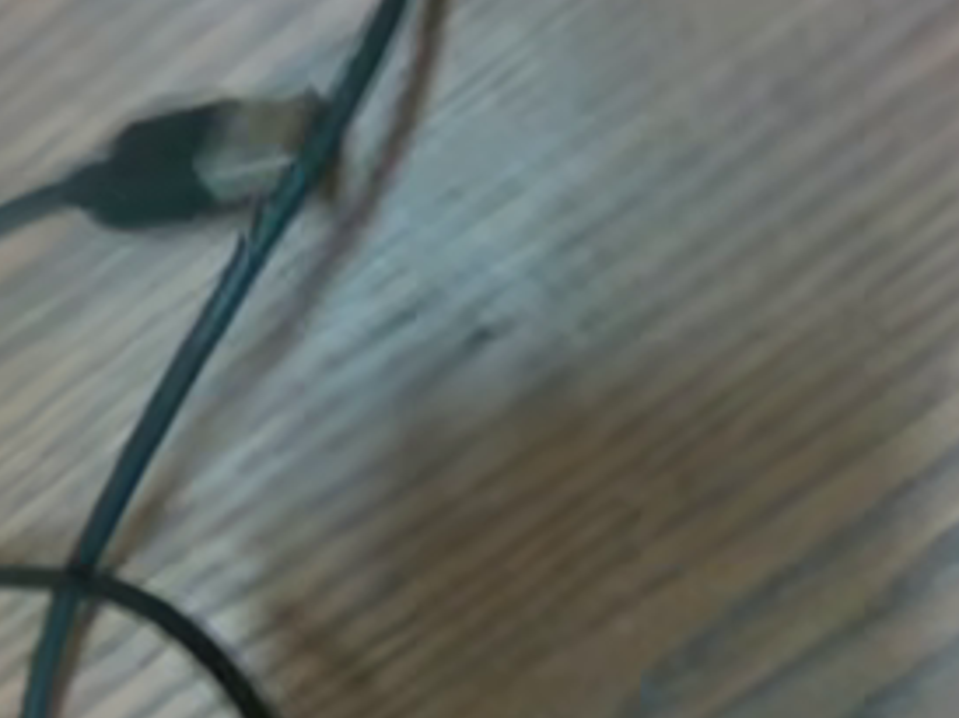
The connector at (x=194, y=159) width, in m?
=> 0.014 metres wide.
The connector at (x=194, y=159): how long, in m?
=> 0.032 metres or so.
